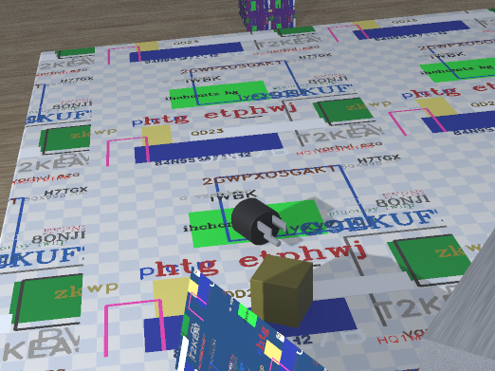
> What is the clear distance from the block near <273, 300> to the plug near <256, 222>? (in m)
0.045 m
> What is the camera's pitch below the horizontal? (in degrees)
28 degrees
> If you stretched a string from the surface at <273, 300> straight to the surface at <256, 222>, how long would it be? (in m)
0.091 m
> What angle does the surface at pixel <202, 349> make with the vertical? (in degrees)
15 degrees
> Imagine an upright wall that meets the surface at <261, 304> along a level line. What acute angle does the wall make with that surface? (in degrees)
0 degrees
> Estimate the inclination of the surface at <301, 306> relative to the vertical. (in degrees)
0 degrees
